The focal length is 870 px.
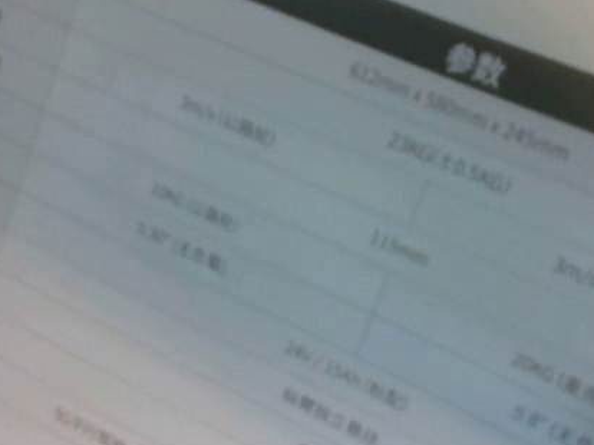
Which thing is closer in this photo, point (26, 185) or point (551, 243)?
point (551, 243)

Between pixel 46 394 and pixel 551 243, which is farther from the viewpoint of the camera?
pixel 46 394

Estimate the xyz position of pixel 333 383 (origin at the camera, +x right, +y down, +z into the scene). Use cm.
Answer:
(0.6, 2.7, 14.4)

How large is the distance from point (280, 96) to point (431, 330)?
0.046 metres

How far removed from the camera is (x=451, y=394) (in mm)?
137

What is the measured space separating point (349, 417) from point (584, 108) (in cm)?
6.2

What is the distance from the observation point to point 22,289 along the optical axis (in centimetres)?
16.7

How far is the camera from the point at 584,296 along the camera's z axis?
12.9cm

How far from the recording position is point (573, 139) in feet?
0.426

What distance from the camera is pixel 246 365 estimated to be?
5.89 inches

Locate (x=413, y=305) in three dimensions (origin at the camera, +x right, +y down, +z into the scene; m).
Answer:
(0.019, 0.013, 0.139)

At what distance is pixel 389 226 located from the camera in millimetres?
140

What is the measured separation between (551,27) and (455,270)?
4.0 cm

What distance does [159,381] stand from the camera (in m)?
0.156

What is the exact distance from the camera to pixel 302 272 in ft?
0.477

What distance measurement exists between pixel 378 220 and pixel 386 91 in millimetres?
21

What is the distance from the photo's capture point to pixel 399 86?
0.139m

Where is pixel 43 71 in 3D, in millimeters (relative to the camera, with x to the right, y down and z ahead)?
(-46, -28, 164)

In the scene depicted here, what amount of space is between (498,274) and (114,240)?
69 millimetres

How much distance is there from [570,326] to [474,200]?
0.95 inches
